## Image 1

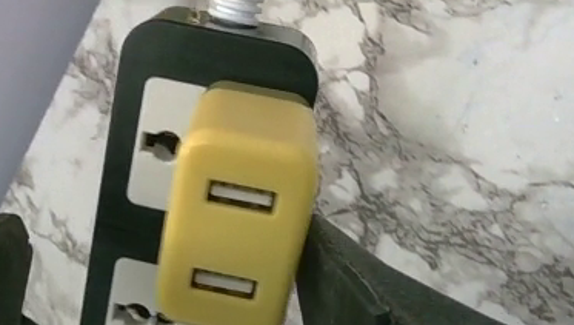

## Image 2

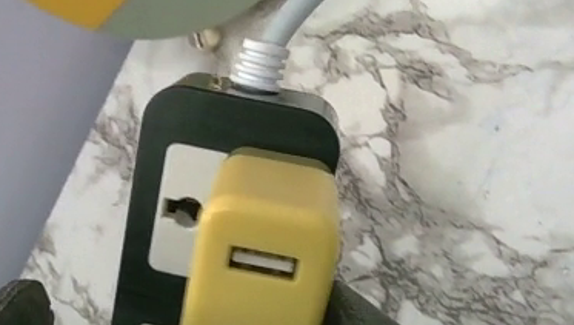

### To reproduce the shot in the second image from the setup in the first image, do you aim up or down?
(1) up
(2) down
1

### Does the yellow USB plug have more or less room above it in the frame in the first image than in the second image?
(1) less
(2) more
1

